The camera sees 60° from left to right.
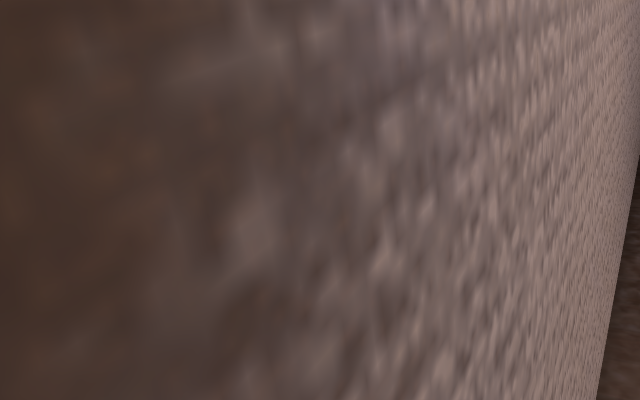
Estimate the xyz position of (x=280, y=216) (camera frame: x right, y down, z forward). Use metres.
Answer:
(-0.012, 0.005, 0.165)

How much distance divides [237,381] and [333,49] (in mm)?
107

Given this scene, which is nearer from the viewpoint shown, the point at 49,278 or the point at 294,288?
the point at 49,278

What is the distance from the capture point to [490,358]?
40.1cm

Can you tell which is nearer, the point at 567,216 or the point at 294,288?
the point at 294,288

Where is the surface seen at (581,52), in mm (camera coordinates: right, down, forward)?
(325, -183, 695)

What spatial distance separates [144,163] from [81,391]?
4.8cm

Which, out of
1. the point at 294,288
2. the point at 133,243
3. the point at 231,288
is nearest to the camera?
the point at 133,243

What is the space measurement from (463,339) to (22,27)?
30.2 centimetres

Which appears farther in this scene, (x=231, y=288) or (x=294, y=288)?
(x=294, y=288)

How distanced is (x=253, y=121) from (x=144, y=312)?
0.189ft

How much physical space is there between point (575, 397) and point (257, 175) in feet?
3.136

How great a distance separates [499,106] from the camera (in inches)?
14.66

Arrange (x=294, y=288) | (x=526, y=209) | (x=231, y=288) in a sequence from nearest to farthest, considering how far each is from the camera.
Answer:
1. (x=231, y=288)
2. (x=294, y=288)
3. (x=526, y=209)

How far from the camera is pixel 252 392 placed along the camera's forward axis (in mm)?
159

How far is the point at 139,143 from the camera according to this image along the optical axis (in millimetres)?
119

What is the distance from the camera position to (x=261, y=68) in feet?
0.500

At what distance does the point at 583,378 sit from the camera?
3.381 feet

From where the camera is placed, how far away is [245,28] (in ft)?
0.477

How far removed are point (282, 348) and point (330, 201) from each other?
5.1 cm

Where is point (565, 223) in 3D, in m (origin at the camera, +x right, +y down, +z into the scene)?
(0.299, 0.029, 0.681)

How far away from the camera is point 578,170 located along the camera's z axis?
0.752 m

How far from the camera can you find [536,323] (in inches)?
21.87
